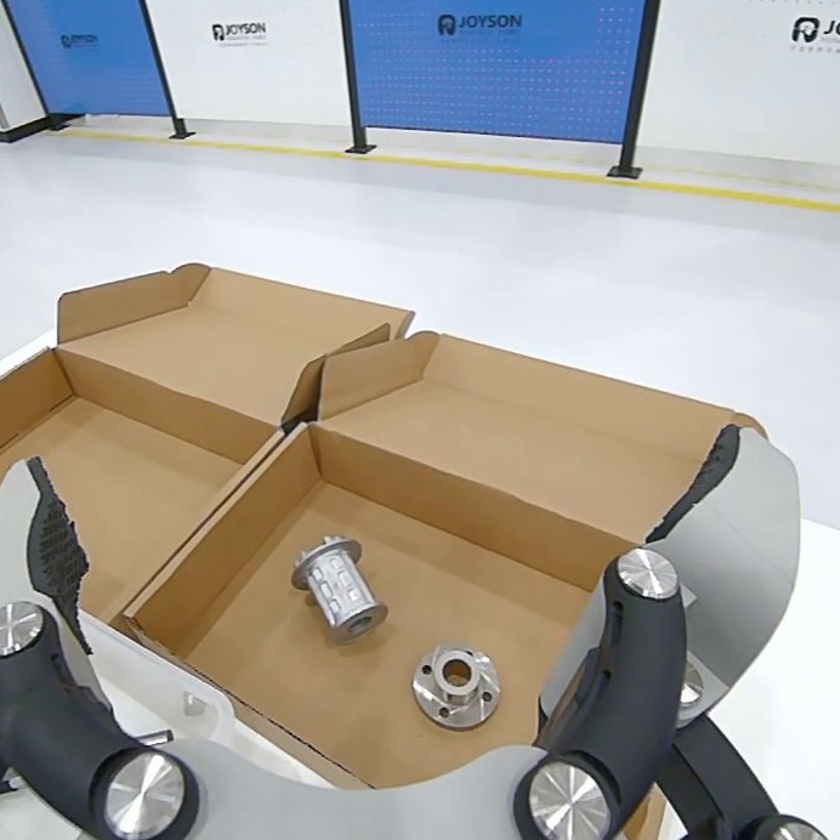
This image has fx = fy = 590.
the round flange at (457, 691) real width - 6 cm
